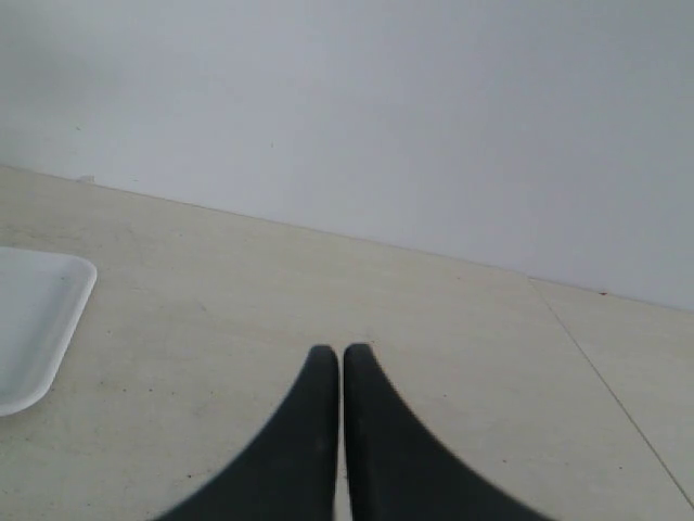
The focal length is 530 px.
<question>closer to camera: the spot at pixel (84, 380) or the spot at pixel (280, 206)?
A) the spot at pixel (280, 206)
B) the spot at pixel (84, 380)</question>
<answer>B) the spot at pixel (84, 380)</answer>
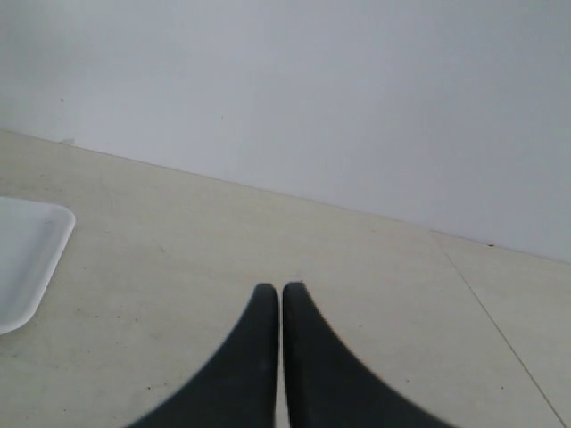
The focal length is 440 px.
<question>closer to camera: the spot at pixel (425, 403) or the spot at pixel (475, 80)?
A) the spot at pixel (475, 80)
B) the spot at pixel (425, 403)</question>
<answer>B) the spot at pixel (425, 403)</answer>
